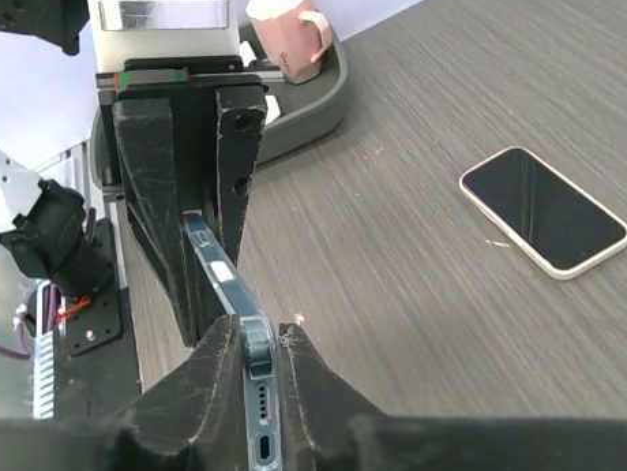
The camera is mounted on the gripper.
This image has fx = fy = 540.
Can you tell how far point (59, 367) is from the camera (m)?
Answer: Approximately 0.563 m.
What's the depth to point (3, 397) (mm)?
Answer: The depth is 560 mm.
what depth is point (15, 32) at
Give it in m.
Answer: About 0.280 m.
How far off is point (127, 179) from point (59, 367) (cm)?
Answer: The distance is about 41.6 cm.
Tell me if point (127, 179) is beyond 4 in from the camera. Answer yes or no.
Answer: yes
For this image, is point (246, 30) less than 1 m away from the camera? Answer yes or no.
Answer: yes
